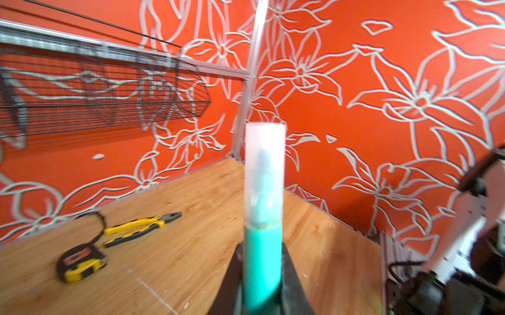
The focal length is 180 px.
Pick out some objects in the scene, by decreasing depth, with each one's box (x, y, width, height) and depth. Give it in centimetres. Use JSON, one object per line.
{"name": "yellow pliers", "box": [104, 212, 78, 36], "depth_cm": 46.9}
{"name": "yellow tape measure", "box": [56, 212, 51, 71], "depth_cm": 34.5}

